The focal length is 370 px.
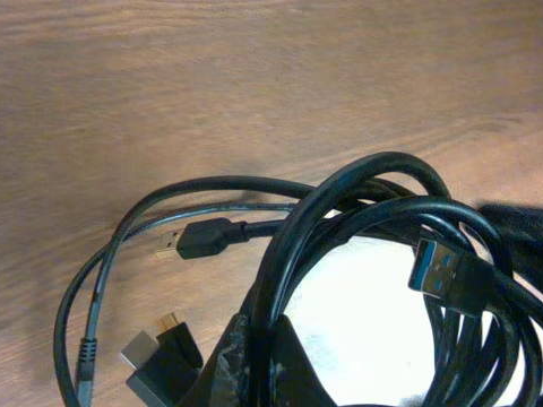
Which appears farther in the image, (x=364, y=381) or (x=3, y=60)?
(x=364, y=381)

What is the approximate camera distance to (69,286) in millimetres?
228

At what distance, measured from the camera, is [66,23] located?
25.2 centimetres

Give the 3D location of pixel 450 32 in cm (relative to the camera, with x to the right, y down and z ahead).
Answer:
(21.2, -20.3, 43.4)

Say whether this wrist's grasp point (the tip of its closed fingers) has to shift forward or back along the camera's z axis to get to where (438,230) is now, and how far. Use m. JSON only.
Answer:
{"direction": "forward", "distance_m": 0.023}

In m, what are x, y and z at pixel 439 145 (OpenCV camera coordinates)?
(0.182, -0.063, 0.399)

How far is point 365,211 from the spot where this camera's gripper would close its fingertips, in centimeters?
4.5

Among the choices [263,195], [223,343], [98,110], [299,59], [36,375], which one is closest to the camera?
[223,343]

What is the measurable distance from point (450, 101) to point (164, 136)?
1.065 ft

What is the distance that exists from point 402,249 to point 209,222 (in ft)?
0.650

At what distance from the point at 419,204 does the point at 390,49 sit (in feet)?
1.081

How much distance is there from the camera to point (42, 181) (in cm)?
23.3

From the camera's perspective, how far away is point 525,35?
505mm

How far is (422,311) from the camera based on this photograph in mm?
357

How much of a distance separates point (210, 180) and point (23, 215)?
0.124 metres

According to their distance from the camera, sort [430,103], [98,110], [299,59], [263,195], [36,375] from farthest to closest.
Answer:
[430,103] → [299,59] → [263,195] → [98,110] → [36,375]

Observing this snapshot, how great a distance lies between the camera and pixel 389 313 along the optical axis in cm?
34.0

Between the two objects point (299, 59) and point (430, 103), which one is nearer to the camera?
point (299, 59)

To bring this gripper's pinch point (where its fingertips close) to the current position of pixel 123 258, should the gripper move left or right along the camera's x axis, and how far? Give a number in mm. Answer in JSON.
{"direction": "left", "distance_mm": 98}

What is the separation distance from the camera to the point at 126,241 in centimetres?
25.0

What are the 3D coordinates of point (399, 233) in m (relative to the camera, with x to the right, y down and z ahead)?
(0.042, 0.010, 0.120)

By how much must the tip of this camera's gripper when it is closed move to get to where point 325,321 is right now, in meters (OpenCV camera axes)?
(0.047, 0.066, 0.215)

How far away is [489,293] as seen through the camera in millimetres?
113

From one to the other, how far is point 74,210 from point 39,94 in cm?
8.1

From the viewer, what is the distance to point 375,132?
36.1 cm

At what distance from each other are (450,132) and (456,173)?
46mm

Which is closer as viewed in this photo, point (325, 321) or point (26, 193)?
point (26, 193)
